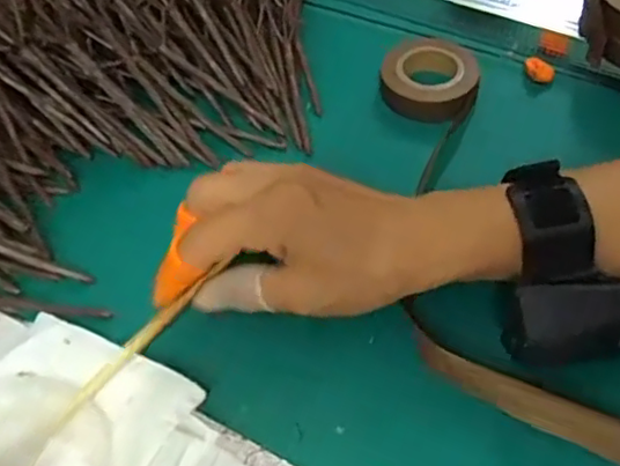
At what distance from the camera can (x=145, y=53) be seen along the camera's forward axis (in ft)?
1.426

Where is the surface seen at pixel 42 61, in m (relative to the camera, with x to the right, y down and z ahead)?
(-0.148, -0.098, 0.402)

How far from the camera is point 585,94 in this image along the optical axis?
1.415 feet

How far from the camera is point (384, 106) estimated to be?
0.443 meters

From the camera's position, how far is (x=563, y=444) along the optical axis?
29.9 centimetres

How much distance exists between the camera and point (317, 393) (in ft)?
1.088

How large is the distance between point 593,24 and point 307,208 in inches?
9.27

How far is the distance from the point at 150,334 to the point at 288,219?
88 mm

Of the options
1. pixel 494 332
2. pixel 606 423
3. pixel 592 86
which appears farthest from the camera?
pixel 592 86

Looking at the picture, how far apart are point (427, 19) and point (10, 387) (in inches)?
13.38

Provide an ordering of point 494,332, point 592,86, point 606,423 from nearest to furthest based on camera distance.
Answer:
point 606,423 < point 494,332 < point 592,86

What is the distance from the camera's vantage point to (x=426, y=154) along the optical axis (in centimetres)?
43.1

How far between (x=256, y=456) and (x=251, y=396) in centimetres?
2.8

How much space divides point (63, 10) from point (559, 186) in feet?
0.977

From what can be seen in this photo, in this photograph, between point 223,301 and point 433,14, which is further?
point 433,14

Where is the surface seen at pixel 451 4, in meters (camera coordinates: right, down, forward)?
(0.101, -0.164, 0.466)

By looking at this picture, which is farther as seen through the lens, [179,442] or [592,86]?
[592,86]

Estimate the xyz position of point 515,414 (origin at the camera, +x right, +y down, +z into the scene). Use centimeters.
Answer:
(9.2, 8.0, 30.7)

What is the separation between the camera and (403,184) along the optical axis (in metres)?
0.423

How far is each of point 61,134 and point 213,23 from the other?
113 millimetres

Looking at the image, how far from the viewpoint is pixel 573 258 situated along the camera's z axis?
30.9 centimetres

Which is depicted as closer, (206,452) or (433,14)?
(206,452)

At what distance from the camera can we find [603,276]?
30.8 centimetres
